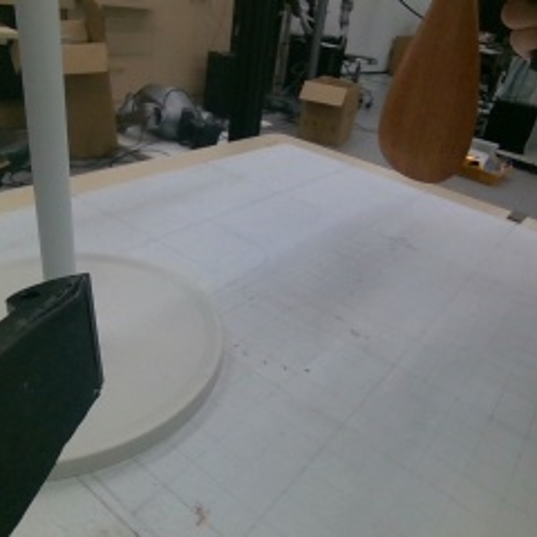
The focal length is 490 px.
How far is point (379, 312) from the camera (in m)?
0.42
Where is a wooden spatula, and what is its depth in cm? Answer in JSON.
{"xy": [428, 117], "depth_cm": 29.4}
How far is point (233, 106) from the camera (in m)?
1.74
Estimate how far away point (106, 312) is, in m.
0.34
